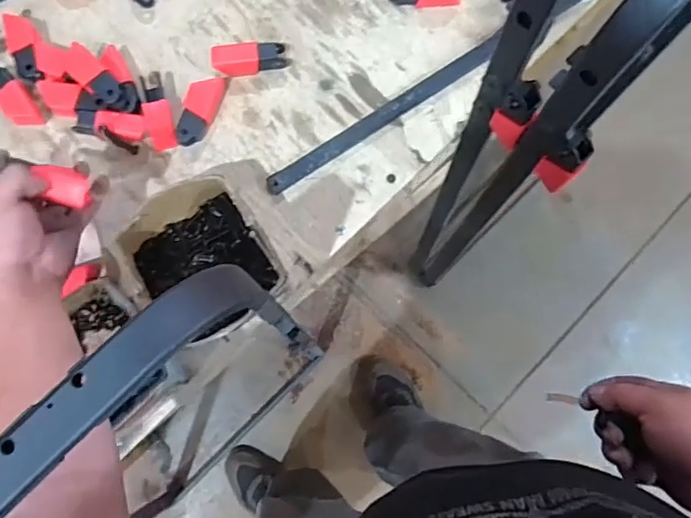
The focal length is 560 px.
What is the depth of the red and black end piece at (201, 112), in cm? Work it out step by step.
Edges: (213, 77), (184, 147)
Actual span ~ 8.7 cm
Span in the image = sqrt((213 - 184)**2 + (147 - 77)**2) = 76 px
Distance = focal length * actual span / span in the image = 560 * 8.7 / 76 = 64.1 cm
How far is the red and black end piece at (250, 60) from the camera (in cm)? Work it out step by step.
Edges: (211, 63), (286, 54)
Actual span ~ 9.0 cm
Span in the image = sqrt((286 - 211)**2 + (63 - 54)**2) = 76 px
Distance = focal length * actual span / span in the image = 560 * 9.0 / 76 = 66.3 cm
